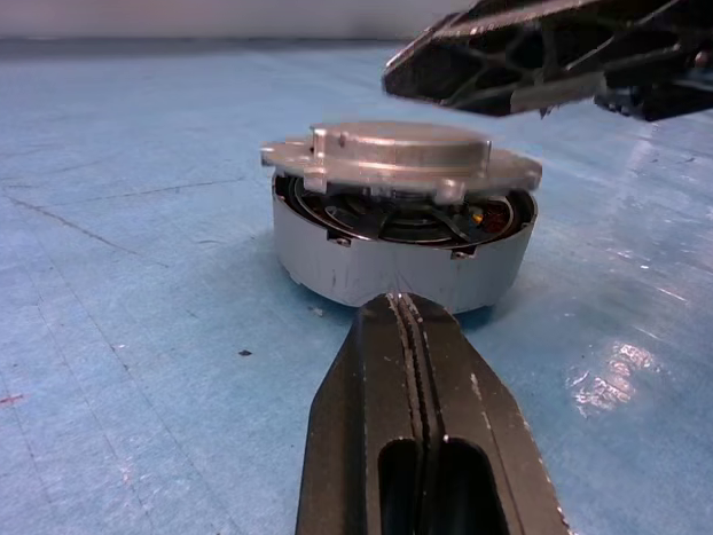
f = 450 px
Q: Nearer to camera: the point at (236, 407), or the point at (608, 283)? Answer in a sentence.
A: Between the point at (236, 407) and the point at (608, 283), the lens is nearest to the point at (236, 407).
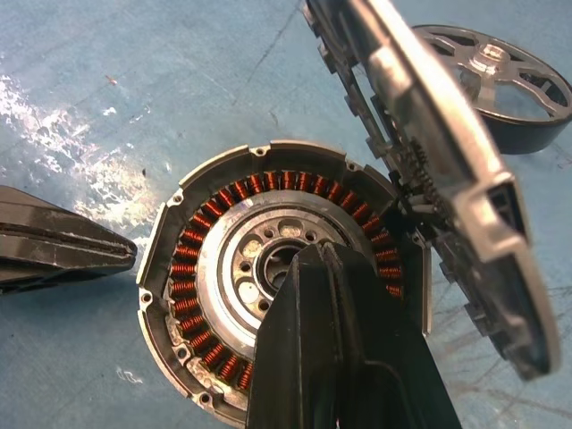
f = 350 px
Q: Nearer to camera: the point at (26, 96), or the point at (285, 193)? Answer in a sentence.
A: Between the point at (26, 96) and the point at (285, 193), the lens is nearest to the point at (285, 193).
